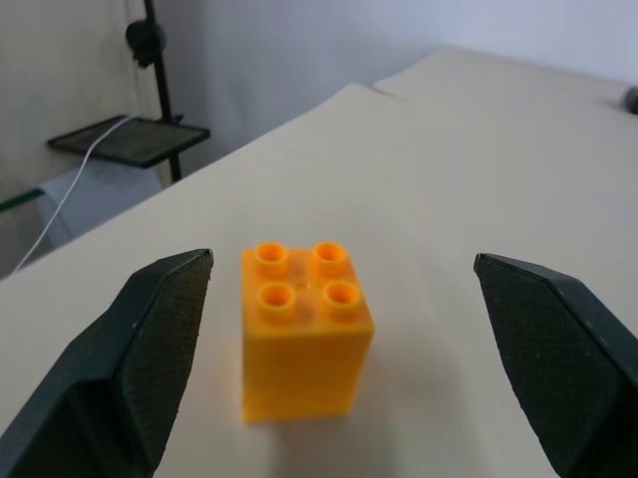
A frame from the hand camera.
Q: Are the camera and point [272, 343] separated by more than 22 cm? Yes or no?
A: no
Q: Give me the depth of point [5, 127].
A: The depth of point [5, 127] is 75.5 cm.
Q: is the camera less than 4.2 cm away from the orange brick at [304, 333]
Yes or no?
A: no
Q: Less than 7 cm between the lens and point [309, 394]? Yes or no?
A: no
